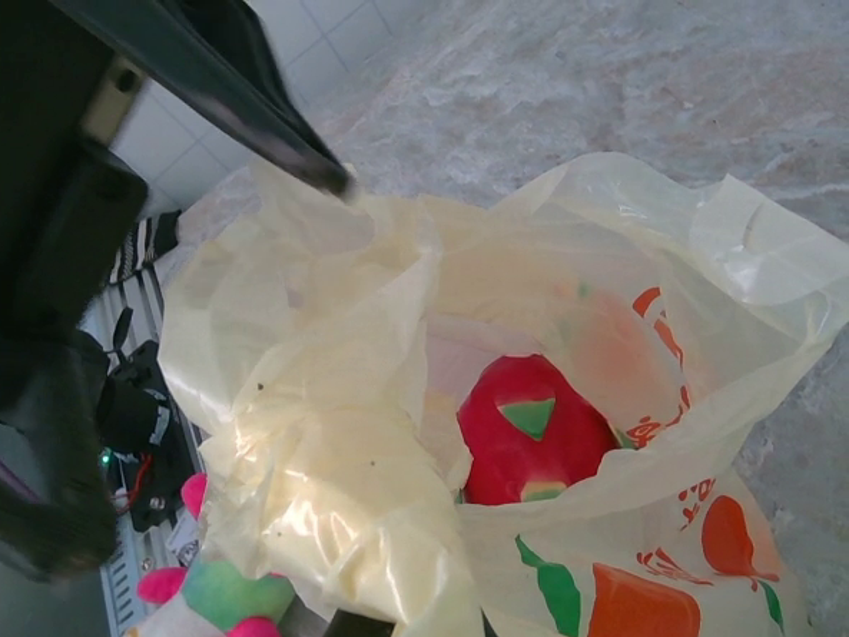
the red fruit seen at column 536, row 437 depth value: 267 millimetres
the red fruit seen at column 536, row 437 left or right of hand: right
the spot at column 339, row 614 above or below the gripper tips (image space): below
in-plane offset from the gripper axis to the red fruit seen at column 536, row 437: right by 63 millimetres and down by 84 millimetres
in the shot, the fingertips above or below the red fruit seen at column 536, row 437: below
